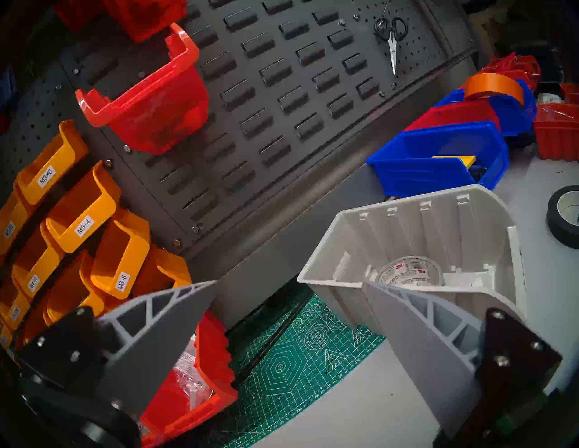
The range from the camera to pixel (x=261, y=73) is 31.7 cm.
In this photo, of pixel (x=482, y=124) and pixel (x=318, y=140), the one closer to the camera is pixel (x=482, y=124).
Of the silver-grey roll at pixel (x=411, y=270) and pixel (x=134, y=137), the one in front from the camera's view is pixel (x=134, y=137).
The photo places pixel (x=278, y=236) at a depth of 34.7 cm.
